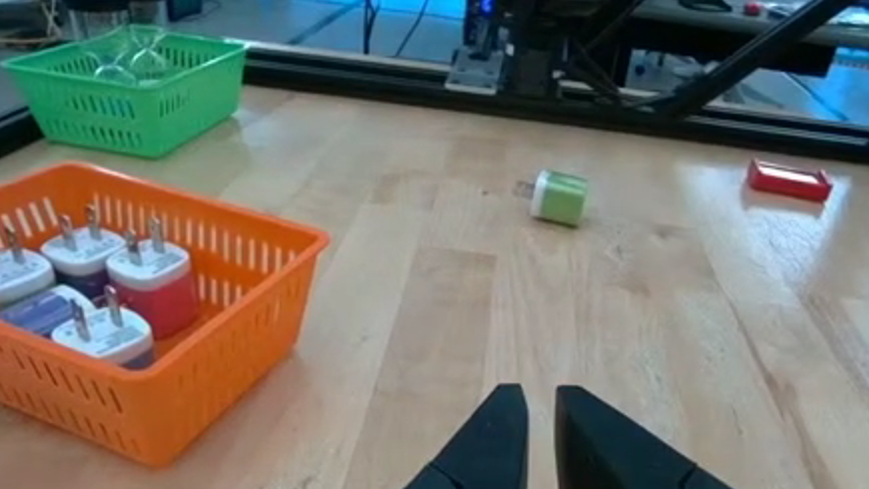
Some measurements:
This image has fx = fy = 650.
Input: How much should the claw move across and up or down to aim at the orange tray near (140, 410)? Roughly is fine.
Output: left by 119 mm, then down by 51 mm
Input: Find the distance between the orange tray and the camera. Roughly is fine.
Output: 209 mm
